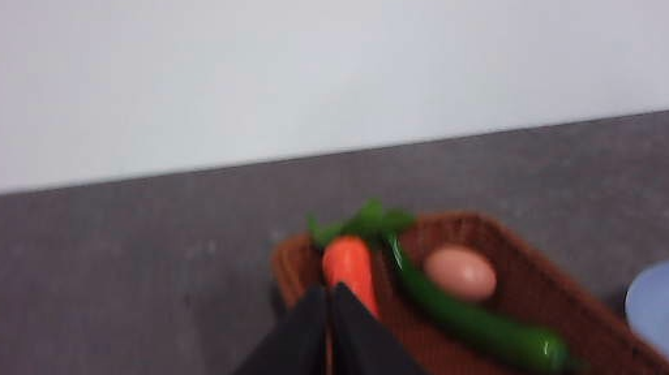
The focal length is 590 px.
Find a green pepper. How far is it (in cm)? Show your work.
Position in the image: (535, 350)
Edge pixels: (395, 267), (566, 372)
Size in the image = √((566 - 395)² + (372 - 267)²) = 201 px
True size ≈ 14.2 cm
Distance = focal length · true size / size in the image = 590 · 14.2 / 201 = 41.7 cm
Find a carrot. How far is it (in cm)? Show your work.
Position in the image: (347, 263)
Edge pixels: (327, 281), (371, 275)
Size in the image = √((371 - 327)² + (281 - 275)²) = 44 px
True size ≈ 3.3 cm
Distance = focal length · true size / size in the image = 590 · 3.3 / 44 = 44.2 cm
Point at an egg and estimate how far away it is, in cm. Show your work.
Position in the image: (459, 270)
Edge pixels: (430, 254), (493, 290)
Size in the image = √((493 - 430)² + (290 - 254)²) = 73 px
True size ≈ 5.5 cm
Distance = focal length · true size / size in the image = 590 · 5.5 / 73 = 44.5 cm
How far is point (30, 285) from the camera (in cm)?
53.2
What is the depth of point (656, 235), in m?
0.60
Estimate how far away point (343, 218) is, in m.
0.64
